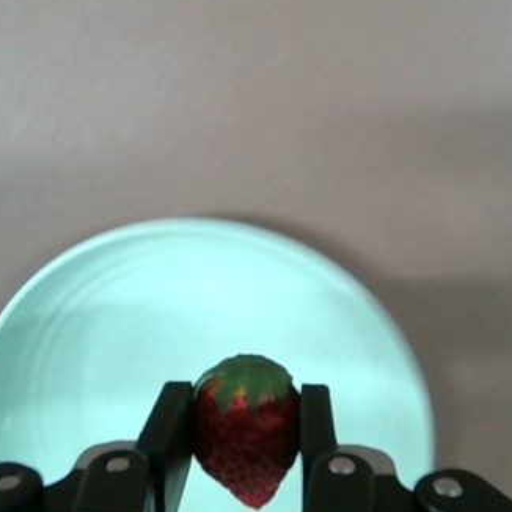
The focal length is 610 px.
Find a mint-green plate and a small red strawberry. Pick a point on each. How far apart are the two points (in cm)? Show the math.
Mint-green plate: pixel (140, 307), depth ≈ 27.0 cm
Small red strawberry: pixel (244, 396), depth ≈ 14.7 cm
Offset in the image plane ≈ 5.4 cm
Depth offset = 27.0 - 14.7 = 12.3 cm
Total distance = sqrt(offset in the image plane^2 + depth offset^2) = sqrt(5.4^2 + 12.3^2) = 13.4 cm
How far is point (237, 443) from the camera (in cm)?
14.6
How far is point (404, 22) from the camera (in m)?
0.249
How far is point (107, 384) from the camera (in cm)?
27.8
